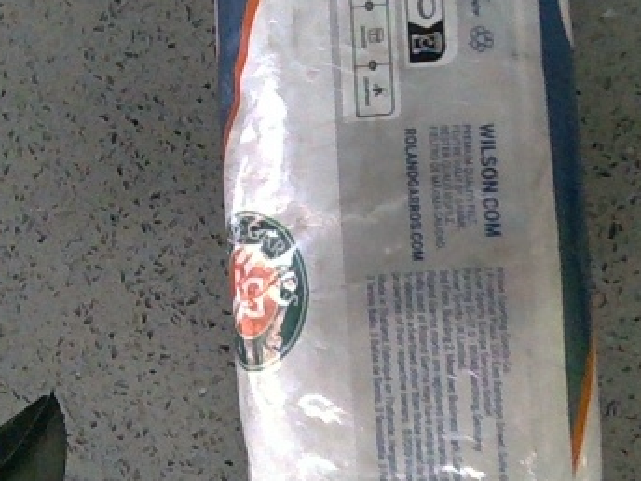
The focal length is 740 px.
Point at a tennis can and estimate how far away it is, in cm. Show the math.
Location: (409, 267)
Opposite edges: (231, 261), (584, 237)
Apparent span = √((584 − 231)² + (261 − 237)²) = 354 px
True span ≈ 6.5 cm
Depth = focal length × true span ÷ apparent span = 740 × 6.5 ÷ 354 = 13.6 cm
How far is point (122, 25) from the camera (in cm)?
20.9
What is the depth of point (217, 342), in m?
0.20
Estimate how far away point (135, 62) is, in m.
0.21
